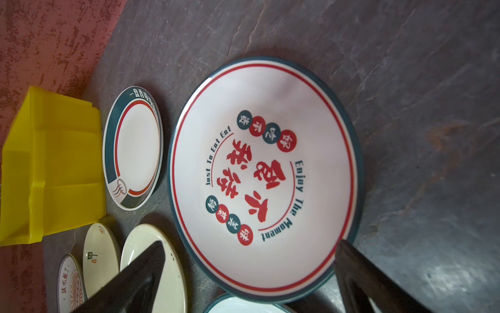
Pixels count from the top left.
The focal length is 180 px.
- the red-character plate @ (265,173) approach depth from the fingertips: 3 inches
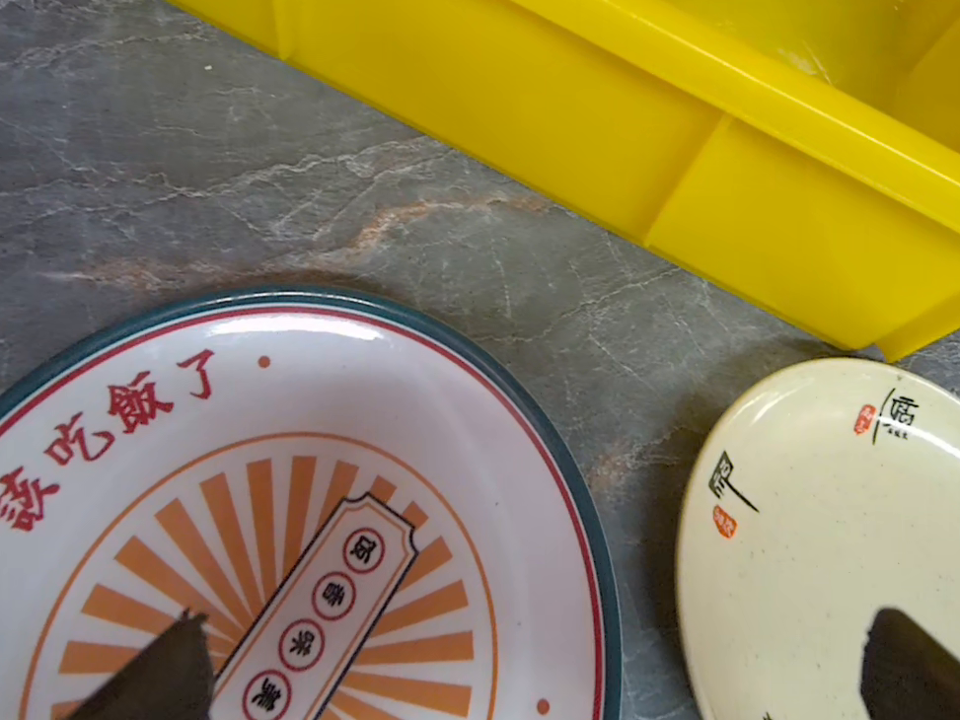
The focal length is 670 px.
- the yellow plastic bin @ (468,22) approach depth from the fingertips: 6 inches
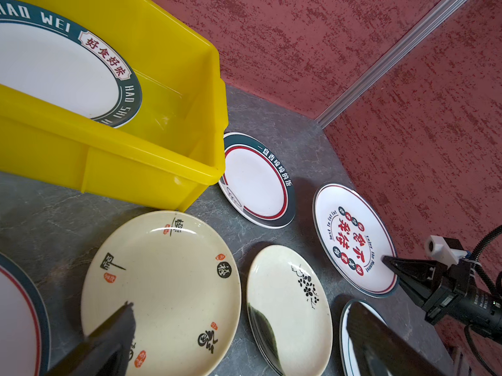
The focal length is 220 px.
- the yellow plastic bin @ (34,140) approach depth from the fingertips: 4 inches
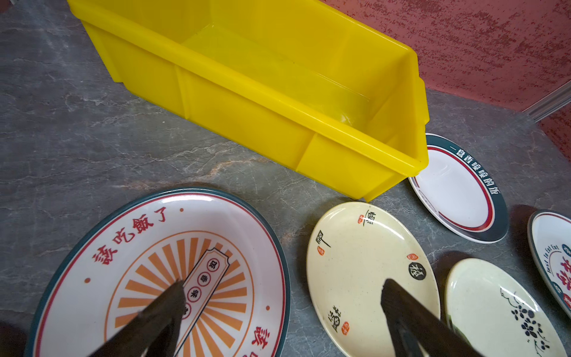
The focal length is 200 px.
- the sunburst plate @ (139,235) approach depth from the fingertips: 3 inches
